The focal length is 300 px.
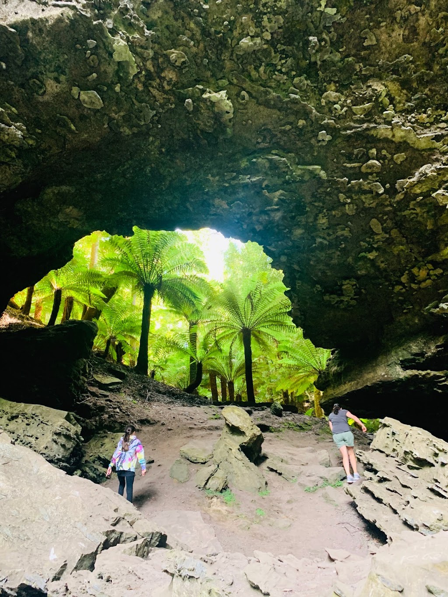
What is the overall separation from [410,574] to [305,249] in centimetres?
398

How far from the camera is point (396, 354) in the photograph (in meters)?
4.84

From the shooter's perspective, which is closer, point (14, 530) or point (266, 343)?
point (14, 530)

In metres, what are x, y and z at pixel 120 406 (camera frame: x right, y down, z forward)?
(-2.32, 2.43, 6.81)

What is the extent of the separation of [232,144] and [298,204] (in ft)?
4.25

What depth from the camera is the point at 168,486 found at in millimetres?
4582

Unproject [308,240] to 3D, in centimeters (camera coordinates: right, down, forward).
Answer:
(134, -92, 486)

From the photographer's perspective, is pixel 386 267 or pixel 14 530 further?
pixel 386 267

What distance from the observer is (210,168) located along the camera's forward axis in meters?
4.58

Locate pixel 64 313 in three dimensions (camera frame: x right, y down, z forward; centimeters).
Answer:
(-617, 58, 1182)

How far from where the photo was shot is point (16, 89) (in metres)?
3.48

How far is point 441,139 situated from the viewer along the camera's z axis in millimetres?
3848

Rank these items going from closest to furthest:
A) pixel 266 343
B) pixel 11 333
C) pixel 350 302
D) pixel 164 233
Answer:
pixel 350 302 → pixel 11 333 → pixel 164 233 → pixel 266 343

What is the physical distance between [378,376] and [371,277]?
5.33 feet

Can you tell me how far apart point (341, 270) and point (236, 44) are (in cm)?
337

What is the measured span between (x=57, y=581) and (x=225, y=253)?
1340 centimetres

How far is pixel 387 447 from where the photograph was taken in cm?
424

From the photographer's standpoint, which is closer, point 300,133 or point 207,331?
point 300,133

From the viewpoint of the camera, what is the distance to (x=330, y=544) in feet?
11.1

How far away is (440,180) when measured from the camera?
3.85 metres

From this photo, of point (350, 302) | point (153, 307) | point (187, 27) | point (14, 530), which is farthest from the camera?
point (153, 307)

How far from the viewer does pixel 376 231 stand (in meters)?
4.43

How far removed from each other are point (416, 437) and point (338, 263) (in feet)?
8.51
